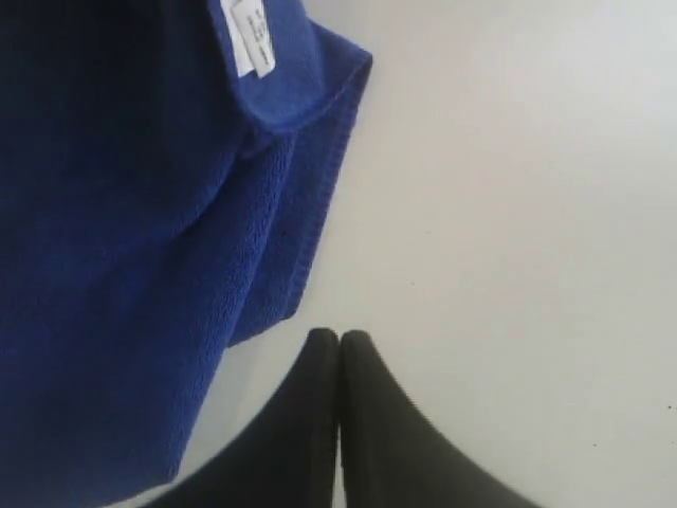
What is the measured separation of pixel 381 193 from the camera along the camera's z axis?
0.795 ft

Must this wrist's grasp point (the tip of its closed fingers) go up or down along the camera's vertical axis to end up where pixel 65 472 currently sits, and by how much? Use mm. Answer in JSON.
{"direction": "down", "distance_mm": 67}

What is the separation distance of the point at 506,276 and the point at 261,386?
12.7cm

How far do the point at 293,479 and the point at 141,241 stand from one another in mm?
177

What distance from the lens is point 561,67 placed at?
257mm

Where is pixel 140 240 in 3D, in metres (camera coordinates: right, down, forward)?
(-0.083, 0.004, 0.221)

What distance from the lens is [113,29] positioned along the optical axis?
0.214 m

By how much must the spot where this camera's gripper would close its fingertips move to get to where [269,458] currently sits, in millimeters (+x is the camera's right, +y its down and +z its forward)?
(-8, -2, -51)

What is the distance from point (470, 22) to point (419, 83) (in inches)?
1.50

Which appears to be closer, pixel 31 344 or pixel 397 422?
pixel 397 422

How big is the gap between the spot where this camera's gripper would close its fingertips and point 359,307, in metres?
0.123

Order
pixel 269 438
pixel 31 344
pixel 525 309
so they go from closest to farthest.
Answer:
pixel 269 438 → pixel 31 344 → pixel 525 309

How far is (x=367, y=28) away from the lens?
0.238 meters

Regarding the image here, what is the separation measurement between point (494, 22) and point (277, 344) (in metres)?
0.182

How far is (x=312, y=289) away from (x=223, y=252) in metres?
0.045

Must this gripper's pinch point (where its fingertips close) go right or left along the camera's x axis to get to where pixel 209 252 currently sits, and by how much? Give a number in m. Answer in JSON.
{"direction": "left", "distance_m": 0.053}

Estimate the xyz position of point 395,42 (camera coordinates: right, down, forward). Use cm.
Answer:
(2.7, -8.7, 24.1)

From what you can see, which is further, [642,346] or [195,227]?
[642,346]

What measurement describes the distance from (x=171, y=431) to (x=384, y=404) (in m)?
0.165

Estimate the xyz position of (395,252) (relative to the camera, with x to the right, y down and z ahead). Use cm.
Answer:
(2.7, 1.0, 24.5)

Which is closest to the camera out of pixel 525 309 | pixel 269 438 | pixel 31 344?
pixel 269 438

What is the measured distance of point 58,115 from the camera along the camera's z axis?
21.4 centimetres

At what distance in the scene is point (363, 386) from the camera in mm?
90

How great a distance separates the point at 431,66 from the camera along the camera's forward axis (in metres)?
0.244

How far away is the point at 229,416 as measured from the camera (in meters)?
0.234

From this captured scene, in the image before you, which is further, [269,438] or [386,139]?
[386,139]

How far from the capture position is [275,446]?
72mm
